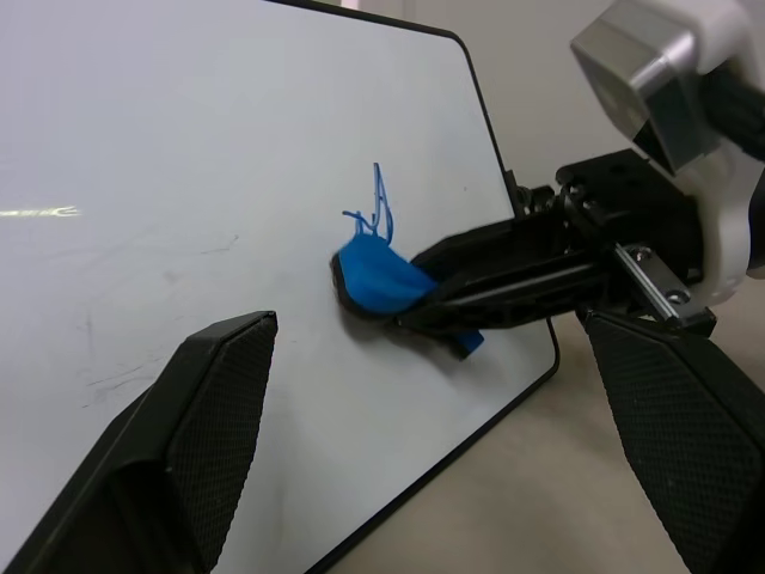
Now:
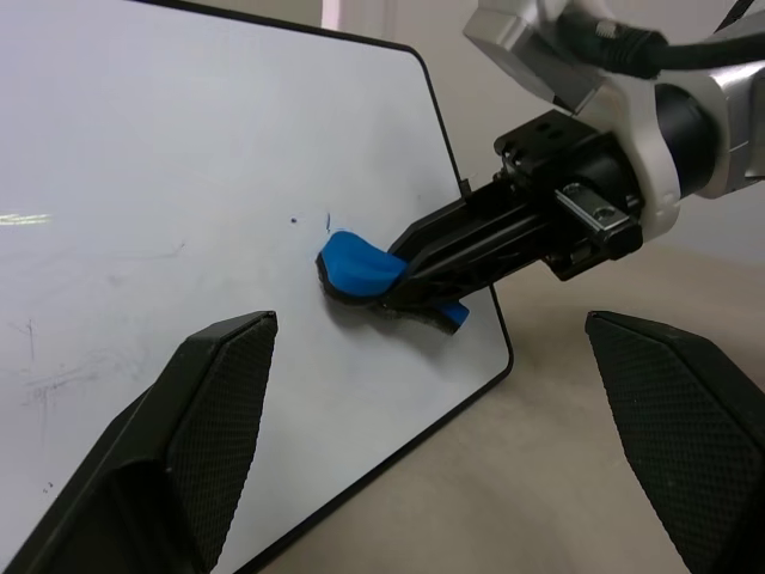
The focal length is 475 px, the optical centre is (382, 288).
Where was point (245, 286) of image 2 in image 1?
[297, 285]
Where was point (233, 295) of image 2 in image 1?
[286, 295]
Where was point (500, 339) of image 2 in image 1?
[540, 343]
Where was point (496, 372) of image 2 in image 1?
[538, 377]
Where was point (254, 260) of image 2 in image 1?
[305, 258]
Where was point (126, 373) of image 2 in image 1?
hidden
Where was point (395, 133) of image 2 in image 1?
[436, 132]
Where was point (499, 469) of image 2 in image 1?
[550, 477]
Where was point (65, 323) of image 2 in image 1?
[123, 321]
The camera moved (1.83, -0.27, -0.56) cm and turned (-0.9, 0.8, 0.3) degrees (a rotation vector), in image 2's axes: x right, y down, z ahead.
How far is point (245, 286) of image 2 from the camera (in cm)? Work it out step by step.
In image 1: (297, 285)
Lens distortion: small
Corrected for the turn = (297, 285) rotated by (0.9, -0.8, -0.3) degrees = (290, 278)
Shift in x = 290 − 245 = 45 px
Pixels from centre = 290 − 382 = -92 px
Depth = (focal length × move right − pixels from centre × move ahead) / shift = (475 × 1.83 − (-92) × (-0.56)) / 45 = (869.25 − 51.52) / 45 = 817.73 / 45 = 18.2 cm
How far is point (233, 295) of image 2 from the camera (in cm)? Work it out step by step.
In image 1: (286, 295)
Lens distortion: small
Corrected for the turn = (286, 295) rotated by (0.9, -0.8, -0.3) degrees = (279, 288)
Shift in x = 279 − 233 = 46 px
Pixels from centre = 279 − 382 = -103 px
Depth = (focal length × move right − pixels from centre × move ahead) / shift = (475 × 1.83 − (-103) × (-0.56)) / 46 = (869.25 − 57.68) / 46 = 811.57 / 46 = 17.6 cm
